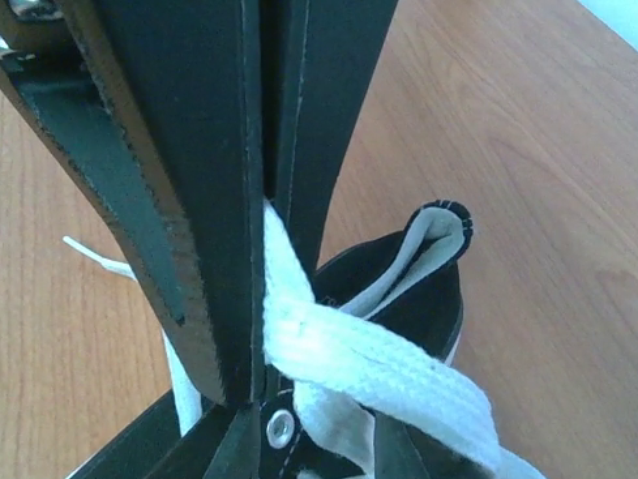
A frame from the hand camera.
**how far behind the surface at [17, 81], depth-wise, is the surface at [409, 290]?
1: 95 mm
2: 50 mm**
1

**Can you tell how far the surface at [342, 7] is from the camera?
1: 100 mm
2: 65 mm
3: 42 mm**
2

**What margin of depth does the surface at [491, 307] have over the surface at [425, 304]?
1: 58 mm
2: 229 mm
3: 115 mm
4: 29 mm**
1

